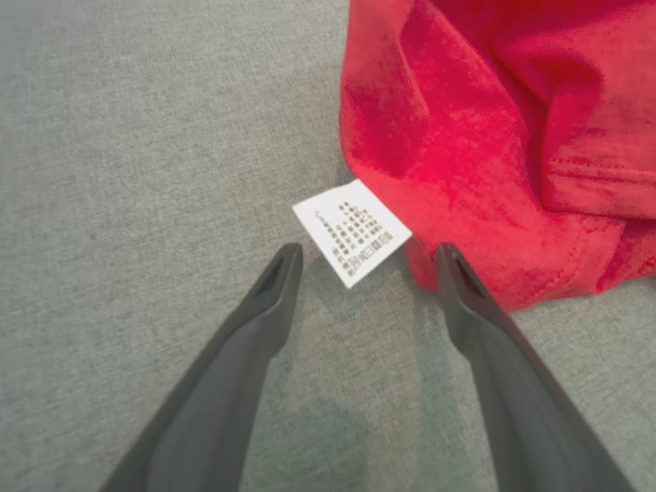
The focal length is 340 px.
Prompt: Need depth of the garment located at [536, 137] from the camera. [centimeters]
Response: Looks like 11.6 centimeters.

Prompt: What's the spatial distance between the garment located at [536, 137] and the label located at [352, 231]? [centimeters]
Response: 8.2 centimeters

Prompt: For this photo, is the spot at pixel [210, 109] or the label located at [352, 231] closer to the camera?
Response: The label located at [352, 231], by the look of it.

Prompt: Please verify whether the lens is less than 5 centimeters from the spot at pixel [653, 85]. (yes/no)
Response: No

